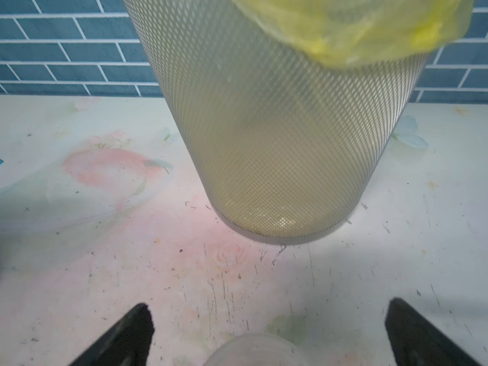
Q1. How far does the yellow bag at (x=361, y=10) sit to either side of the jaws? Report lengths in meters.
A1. Right by 0.039 m

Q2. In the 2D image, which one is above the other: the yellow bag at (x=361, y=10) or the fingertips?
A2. The yellow bag at (x=361, y=10)

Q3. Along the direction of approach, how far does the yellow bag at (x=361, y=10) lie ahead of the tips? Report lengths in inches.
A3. 2.1 in

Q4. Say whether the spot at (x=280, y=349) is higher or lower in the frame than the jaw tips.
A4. Lower

